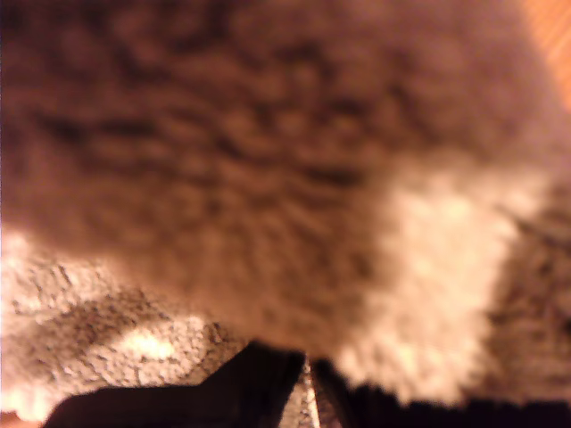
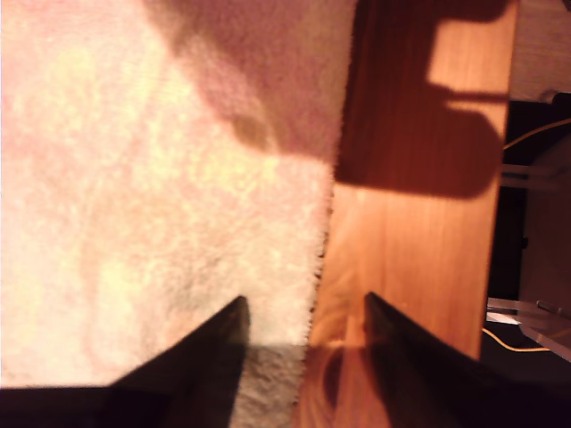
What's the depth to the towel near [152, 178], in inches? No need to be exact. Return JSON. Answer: {"result_in": 6}
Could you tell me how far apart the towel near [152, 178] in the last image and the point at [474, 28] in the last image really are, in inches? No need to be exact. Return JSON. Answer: {"result_in": 5}
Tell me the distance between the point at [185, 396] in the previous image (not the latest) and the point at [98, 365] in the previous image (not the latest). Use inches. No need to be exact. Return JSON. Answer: {"result_in": 3}
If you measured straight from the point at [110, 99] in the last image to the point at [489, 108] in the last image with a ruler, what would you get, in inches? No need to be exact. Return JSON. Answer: {"result_in": 5}
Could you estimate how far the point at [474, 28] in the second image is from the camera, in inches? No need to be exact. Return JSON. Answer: {"result_in": 5}
